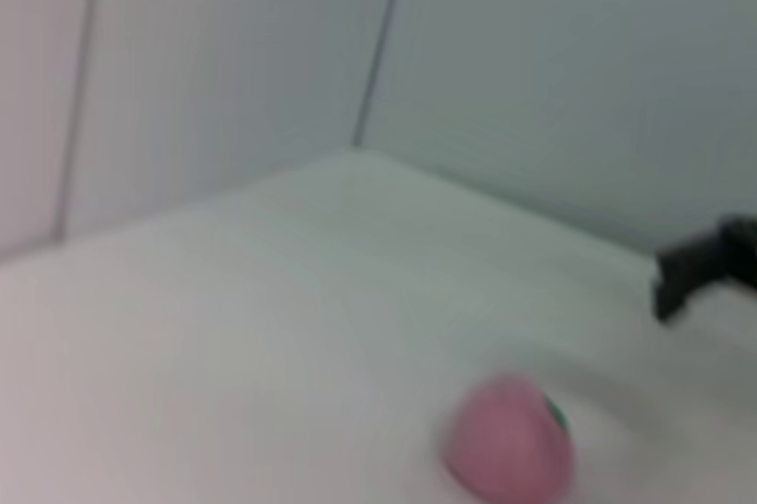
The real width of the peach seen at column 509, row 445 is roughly 6.0 centimetres.
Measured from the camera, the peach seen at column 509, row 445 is 41.3 centimetres away.
